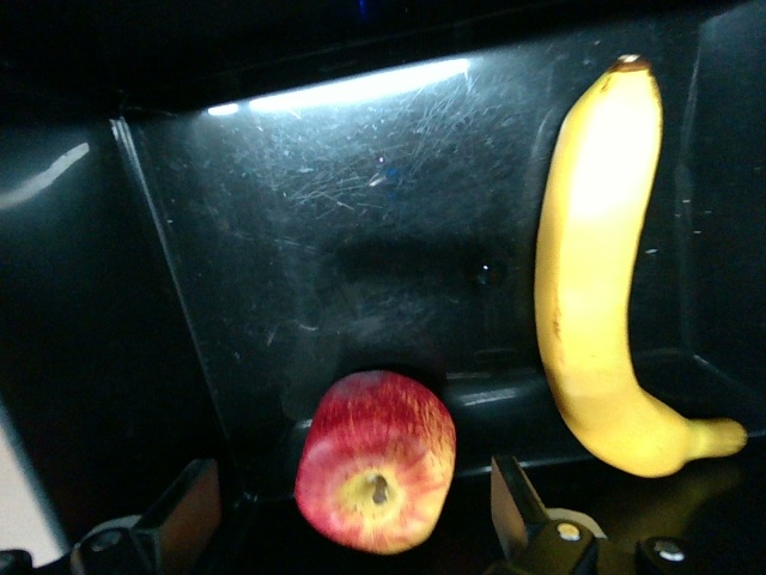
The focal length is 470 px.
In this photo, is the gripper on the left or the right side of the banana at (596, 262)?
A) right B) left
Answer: B) left
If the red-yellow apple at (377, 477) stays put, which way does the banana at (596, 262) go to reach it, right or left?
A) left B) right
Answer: A) left
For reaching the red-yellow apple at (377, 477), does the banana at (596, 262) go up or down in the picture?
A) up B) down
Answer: B) down
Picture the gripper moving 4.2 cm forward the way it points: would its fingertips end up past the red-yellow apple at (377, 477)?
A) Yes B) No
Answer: A) Yes
